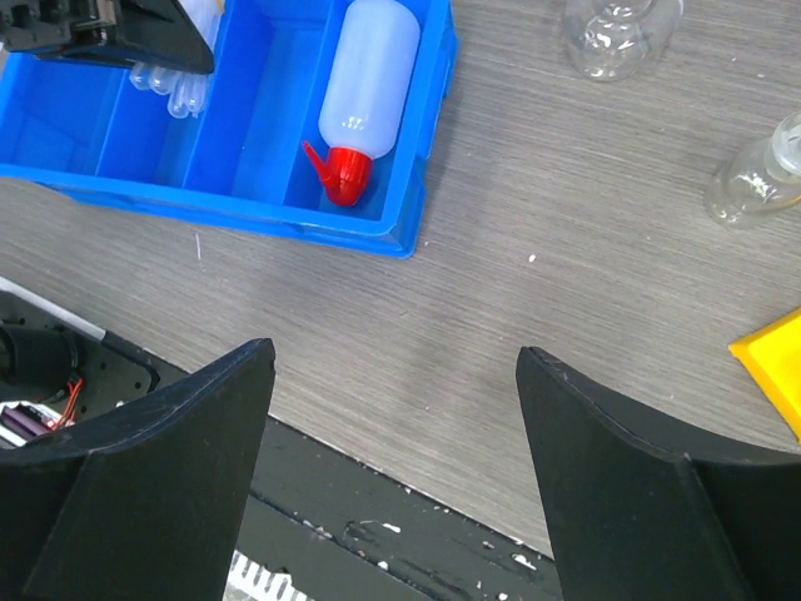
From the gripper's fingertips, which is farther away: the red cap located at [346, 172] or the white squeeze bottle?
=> the white squeeze bottle
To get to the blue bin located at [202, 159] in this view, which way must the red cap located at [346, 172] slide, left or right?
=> left
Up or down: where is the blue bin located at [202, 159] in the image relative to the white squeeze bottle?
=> down
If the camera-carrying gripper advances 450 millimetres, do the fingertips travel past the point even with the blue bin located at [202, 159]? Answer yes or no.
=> yes
